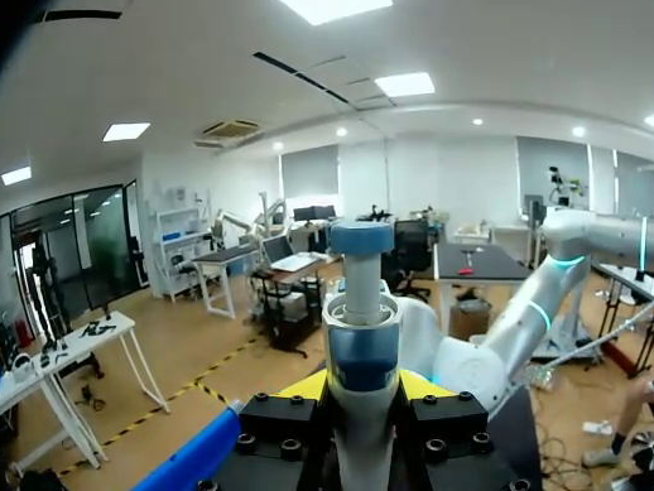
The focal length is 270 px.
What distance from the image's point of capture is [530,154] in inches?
149.90

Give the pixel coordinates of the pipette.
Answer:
[361,359]

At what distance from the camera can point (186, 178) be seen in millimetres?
4556

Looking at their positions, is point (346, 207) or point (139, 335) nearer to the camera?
point (139, 335)

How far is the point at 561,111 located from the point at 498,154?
1.897 metres

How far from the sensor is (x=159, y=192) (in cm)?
410.4

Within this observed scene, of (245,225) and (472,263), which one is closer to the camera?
(472,263)

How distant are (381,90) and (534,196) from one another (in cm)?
354.8

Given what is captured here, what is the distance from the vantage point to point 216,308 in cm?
348.8

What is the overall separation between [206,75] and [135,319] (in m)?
3.452

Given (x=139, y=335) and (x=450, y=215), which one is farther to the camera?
(x=450, y=215)

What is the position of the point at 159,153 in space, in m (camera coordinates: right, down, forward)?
(-3.110, -1.742, 4.034)

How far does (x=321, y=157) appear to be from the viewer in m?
5.831

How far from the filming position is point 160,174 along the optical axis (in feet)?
13.461

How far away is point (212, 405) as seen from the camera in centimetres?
157.9

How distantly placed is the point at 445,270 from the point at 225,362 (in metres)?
2.033

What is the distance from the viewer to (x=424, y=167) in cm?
479.5

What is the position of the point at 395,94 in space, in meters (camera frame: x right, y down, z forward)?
(0.773, -1.882, 2.837)
